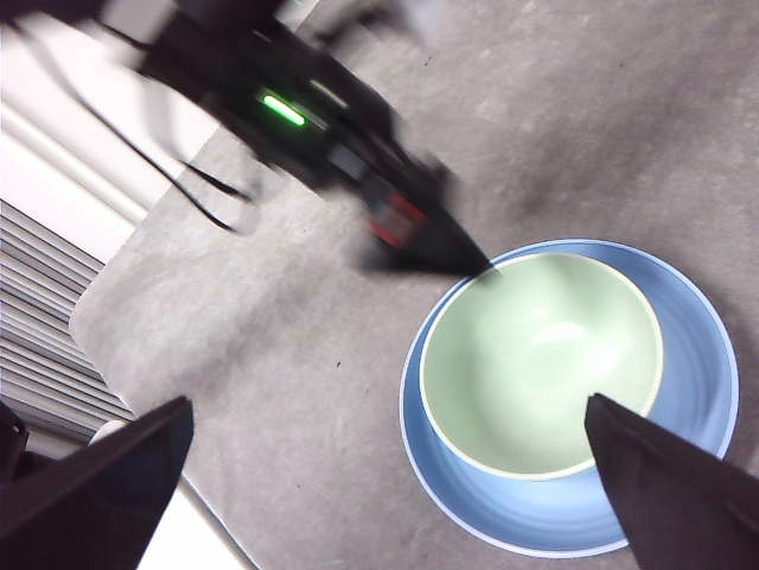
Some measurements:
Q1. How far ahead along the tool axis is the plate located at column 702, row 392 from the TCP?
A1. About 14.8 centimeters.

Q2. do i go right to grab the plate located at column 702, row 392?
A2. Yep.

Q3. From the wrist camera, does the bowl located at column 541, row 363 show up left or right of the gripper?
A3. Right.

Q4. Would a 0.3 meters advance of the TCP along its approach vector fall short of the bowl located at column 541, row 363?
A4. Nope.

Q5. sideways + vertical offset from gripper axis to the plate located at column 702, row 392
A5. Right 17.1 centimeters and down 9.0 centimeters.

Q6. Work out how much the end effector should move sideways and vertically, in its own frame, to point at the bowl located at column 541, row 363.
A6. Right 9.9 centimeters and down 10.3 centimeters.

